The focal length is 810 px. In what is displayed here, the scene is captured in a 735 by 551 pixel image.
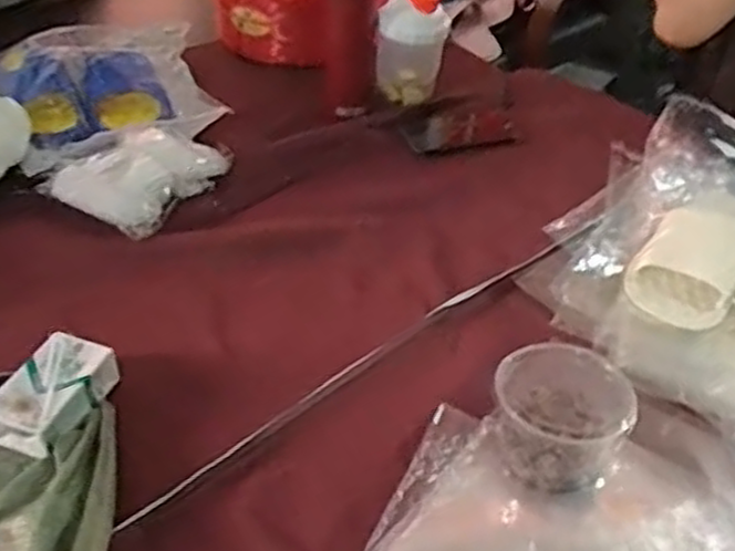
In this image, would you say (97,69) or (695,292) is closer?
(695,292)

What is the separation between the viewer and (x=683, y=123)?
3.326 feet

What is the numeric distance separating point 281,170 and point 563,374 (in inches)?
18.41

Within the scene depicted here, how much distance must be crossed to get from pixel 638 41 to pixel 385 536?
6.079 ft

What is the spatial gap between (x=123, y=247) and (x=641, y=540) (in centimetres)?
60.8

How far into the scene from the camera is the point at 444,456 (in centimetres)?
70.9

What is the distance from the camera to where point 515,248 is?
0.92m

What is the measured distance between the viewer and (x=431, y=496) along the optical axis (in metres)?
0.67

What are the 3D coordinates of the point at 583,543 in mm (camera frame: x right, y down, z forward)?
(171, 212, 642)

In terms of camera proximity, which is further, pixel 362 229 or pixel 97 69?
pixel 97 69

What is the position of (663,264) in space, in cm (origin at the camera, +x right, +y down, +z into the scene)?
(31.8, -1.1, 87.6)

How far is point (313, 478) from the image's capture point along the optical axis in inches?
27.51

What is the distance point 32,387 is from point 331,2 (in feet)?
2.30

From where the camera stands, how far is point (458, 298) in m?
0.85

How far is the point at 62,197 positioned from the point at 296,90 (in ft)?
1.34

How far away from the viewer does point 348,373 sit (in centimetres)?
77.0

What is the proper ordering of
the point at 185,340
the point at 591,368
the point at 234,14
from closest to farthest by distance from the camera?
the point at 591,368
the point at 185,340
the point at 234,14

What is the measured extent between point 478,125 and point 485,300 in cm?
36.5

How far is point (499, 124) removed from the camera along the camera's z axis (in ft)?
3.73

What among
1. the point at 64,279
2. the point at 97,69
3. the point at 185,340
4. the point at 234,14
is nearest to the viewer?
the point at 185,340

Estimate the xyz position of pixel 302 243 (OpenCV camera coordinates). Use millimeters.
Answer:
(-72, -35, 903)

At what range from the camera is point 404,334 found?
0.81m

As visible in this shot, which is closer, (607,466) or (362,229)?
(607,466)
